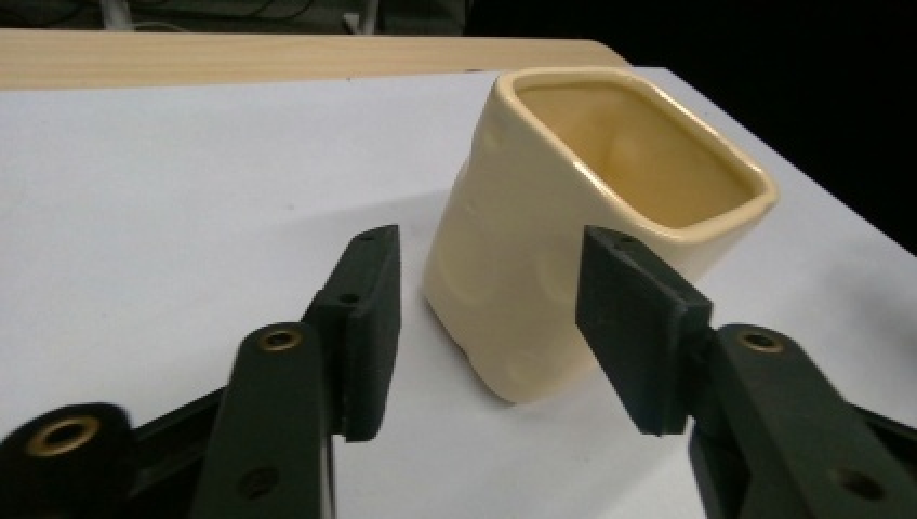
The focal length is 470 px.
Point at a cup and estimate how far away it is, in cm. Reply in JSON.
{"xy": [565, 178], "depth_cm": 13.0}
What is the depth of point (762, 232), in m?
0.36
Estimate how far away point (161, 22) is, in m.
1.33
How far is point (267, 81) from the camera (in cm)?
31.1
